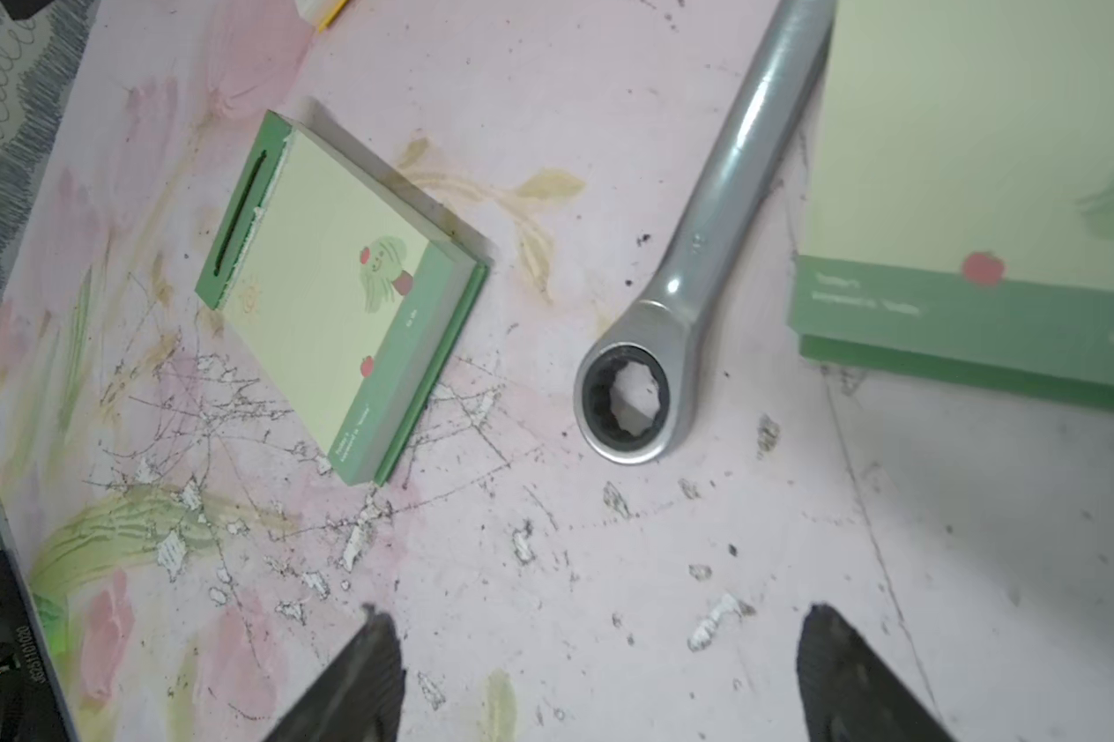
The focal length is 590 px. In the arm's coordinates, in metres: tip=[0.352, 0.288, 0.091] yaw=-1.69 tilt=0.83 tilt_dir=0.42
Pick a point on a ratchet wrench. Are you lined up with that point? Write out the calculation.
Ratchet wrench: at (657, 334)
Going straight down, the gripper lands at: (734, 568)
Gap right in the picture ~ -0.015 m
Gap up in the picture ~ 0.059 m
Picture right, in the arm's axes = (cos(yaw), sin(yaw)) = (cos(-1.69), sin(-1.69)) = (-0.119, -0.993)
Picture up, in the arm's axes = (-sin(yaw), cos(yaw)) = (0.993, -0.119)
Move = gap right * picture right + gap up * picture up = -0.015 * (-0.119, -0.993) + 0.059 * (0.993, -0.119) = (0.060, 0.008) m
Target = tip + move = (0.352, 0.288) + (0.060, 0.008) = (0.412, 0.296) m
Length of the move = sqrt(0.060**2 + 0.008**2) = 0.061 m
Lined up (within 0.02 m)? 0.061 >= 0.02, so no
